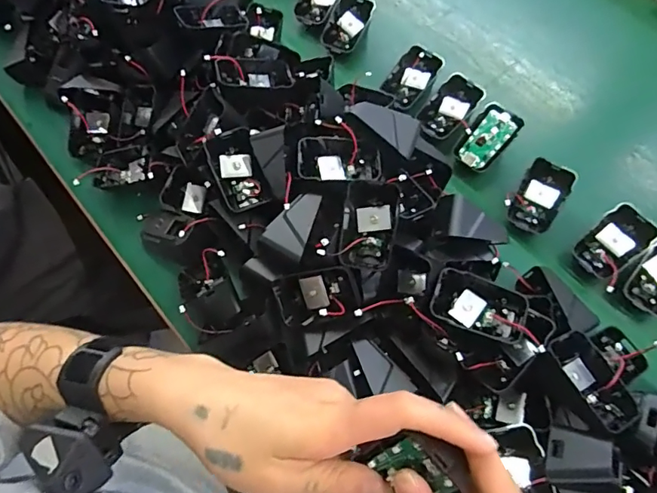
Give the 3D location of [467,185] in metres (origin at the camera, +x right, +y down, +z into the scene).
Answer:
(0.146, -0.064, 0.500)

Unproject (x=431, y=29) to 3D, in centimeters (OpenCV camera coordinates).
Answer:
(12.8, -27.0, 59.1)

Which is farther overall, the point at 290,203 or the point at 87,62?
the point at 87,62

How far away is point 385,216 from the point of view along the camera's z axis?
1.276 feet

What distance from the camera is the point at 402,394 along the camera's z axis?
0.760 ft

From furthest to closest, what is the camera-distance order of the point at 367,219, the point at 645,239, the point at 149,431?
the point at 149,431 → the point at 645,239 → the point at 367,219

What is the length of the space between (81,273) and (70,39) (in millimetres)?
266

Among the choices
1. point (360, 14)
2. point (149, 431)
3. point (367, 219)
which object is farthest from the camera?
point (360, 14)

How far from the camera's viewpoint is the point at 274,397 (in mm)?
254

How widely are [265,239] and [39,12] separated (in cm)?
41.8

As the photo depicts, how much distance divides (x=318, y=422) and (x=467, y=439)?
0.071m

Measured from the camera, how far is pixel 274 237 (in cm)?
39.0

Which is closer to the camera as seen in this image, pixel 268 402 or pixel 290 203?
pixel 268 402

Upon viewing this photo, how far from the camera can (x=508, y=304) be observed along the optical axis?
377mm

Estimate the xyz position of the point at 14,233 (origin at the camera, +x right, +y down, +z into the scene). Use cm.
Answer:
(-35.7, -1.5, 54.3)

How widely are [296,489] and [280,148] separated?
0.861 ft

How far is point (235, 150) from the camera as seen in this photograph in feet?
1.407

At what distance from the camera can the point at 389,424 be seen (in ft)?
0.751

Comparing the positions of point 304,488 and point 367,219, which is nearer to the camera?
point 304,488

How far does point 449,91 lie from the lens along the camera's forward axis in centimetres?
51.2

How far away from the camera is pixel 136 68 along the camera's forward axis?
0.505 m

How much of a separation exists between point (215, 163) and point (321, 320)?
0.169 metres

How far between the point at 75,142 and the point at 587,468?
55.3cm
